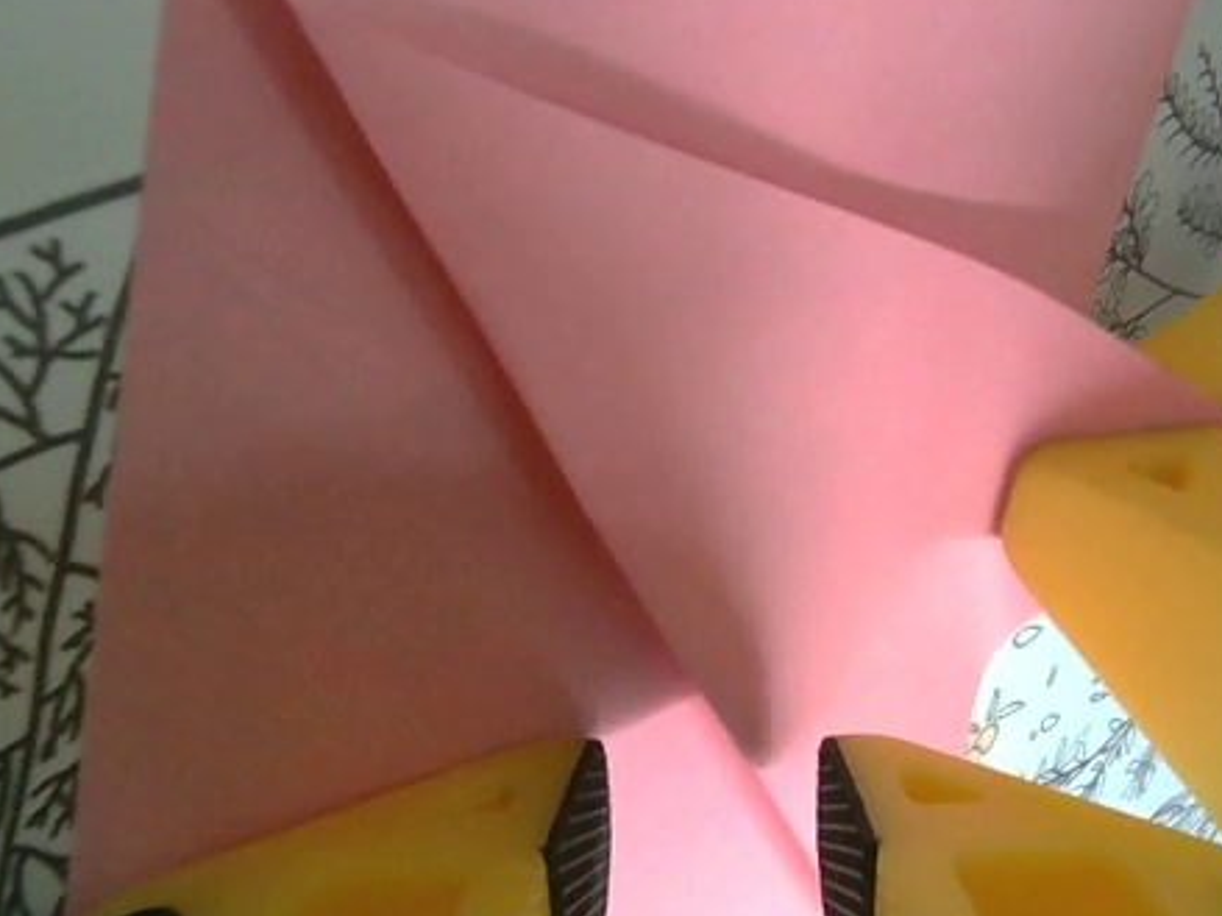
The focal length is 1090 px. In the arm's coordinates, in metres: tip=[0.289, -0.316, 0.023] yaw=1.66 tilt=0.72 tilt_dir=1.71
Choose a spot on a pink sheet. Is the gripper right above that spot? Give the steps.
Pink sheet: at (605, 341)
Spot straight below the gripper: (671, 749)
Error right in the picture ~ -0.007 m
Error up in the picture ~ 0.043 m
Picture right, in the arm's axes = (cos(yaw), sin(yaw)) = (cos(1.66), sin(1.66)) = (-0.089, 0.996)
Picture up, in the arm's axes = (-sin(yaw), cos(yaw)) = (-0.996, -0.089)
Move = error right * picture right + error up * picture up = -0.007 * (-0.089, 0.996) + 0.043 * (-0.996, -0.089) = (-0.042, -0.011) m
Goal = tip + move = (0.289, -0.316) + (-0.042, -0.011) = (0.247, -0.327) m
Distance to move = sqrt((-0.042)**2 + (-0.011)**2) = 0.043 m
Lined up (within 0.02 m)? 0.043 >= 0.02, so no
